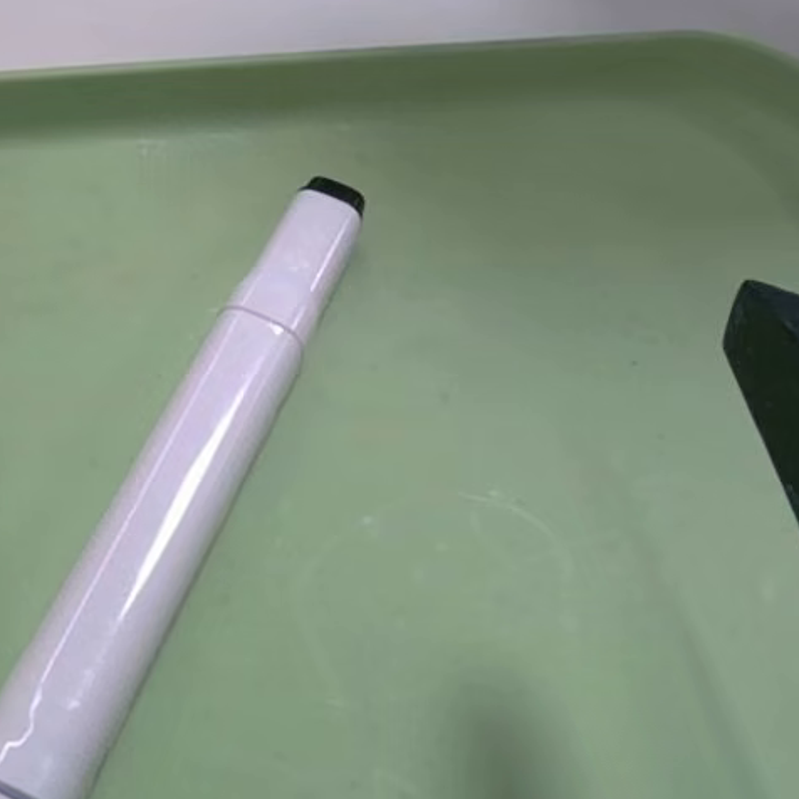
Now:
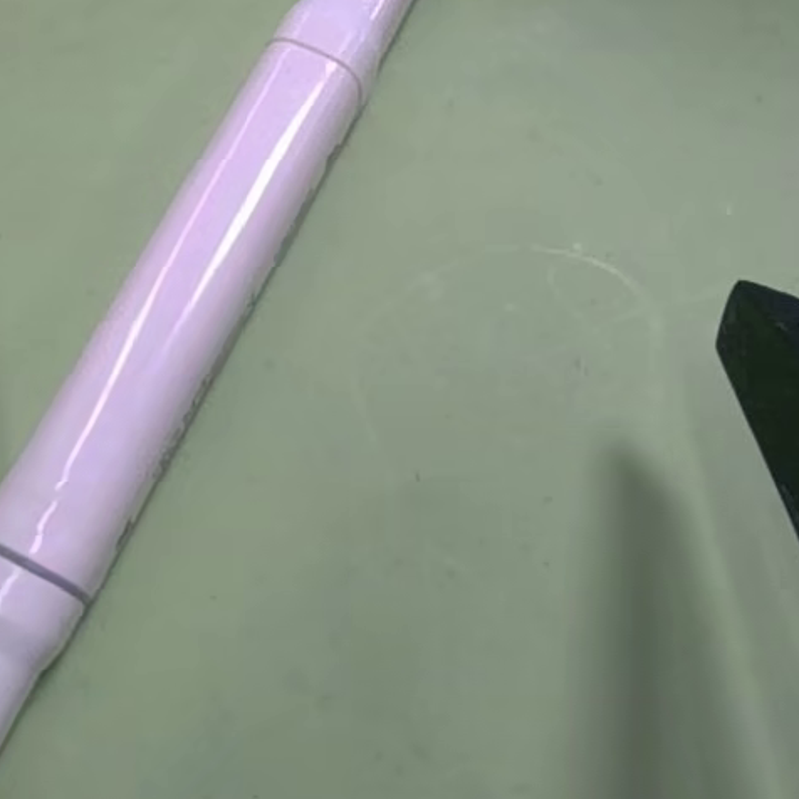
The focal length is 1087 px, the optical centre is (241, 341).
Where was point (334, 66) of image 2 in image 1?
[280, 331]
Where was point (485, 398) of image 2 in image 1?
[423, 630]
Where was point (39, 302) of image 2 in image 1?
[5, 542]
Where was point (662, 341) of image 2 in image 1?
[572, 576]
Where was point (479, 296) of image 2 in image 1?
[411, 536]
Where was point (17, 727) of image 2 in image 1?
out of view
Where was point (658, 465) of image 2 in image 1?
[580, 690]
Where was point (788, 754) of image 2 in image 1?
out of view
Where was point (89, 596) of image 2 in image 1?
out of view
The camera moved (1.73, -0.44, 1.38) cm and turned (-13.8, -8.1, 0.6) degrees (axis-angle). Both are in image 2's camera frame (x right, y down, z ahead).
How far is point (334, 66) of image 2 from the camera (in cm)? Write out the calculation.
Match in image 1: (280, 331)
Lens distortion: small
Without the rotation = (280, 331) rotated by (13.8, 8.1, -0.6) degrees = (439, 59)
Parallax in x = 439 - 334 = 105 px
Pixels from centre = 439 - 241 = 198 px
Depth = (focal length * move right - pixels from centre * move ahead) / parallax = (1087 * 1.73 - 198 * 1.38) / 105 = (1880.51 - 273.24) / 105 = 1607.27 / 105 = 15.3 cm
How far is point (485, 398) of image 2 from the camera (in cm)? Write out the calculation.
Match in image 1: (423, 630)
Lens distortion: small
Without the rotation = (423, 630) rotated by (13.8, 8.1, -0.6) degrees = (579, 364)
Parallax in x = 579 - 485 = 94 px
Pixels from centre = 579 - 241 = 338 px
Depth = (focal length * move right - pixels from centre * move ahead) / parallax = (1087 * 1.73 - 338 * 1.38) / 94 = (1880.51 - 466.44) / 94 = 1414.07 / 94 = 15.0 cm
